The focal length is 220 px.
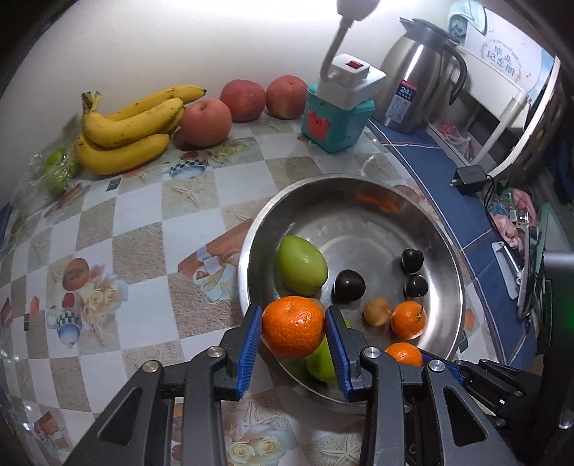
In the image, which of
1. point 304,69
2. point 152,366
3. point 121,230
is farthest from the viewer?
point 304,69

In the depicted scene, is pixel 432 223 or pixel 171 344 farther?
pixel 432 223

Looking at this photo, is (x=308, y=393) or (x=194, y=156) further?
(x=194, y=156)

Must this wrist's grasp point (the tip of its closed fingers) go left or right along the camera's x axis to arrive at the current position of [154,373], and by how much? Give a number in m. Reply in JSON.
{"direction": "left", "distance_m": 0.049}

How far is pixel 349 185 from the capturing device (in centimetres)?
23.2

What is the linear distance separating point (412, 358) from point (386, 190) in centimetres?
18.2

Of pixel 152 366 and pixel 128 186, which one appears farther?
pixel 128 186

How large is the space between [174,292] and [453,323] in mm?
279

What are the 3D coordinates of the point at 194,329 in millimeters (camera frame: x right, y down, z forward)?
(-83, 67, 169)

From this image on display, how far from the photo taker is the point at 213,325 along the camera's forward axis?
17.4 centimetres

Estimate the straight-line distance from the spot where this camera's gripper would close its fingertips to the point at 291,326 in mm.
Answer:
19

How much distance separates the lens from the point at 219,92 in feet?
0.982

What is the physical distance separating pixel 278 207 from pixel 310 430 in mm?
204

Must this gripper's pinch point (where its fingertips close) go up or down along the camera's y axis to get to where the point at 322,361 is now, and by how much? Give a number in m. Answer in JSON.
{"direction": "down", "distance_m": 0.045}

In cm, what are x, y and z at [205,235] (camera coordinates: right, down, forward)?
(-8.5, -1.7, 20.8)

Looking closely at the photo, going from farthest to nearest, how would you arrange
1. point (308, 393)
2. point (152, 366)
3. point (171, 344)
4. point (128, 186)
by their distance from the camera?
point (128, 186)
point (171, 344)
point (308, 393)
point (152, 366)

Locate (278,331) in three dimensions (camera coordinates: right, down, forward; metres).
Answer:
(-0.006, 0.042, 0.112)

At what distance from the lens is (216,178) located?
0.241 meters

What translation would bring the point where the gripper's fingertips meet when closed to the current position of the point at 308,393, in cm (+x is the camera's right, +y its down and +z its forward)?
(1.3, 6.4, 0.1)

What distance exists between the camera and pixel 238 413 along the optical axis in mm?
143

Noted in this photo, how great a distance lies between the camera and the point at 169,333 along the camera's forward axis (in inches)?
6.43

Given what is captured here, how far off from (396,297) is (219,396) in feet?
0.658

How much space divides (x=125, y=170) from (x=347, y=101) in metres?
0.303

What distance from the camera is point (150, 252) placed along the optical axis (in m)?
0.190

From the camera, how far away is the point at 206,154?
0.259m

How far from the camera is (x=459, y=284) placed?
19.1 cm

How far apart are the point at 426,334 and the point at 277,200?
0.208 m
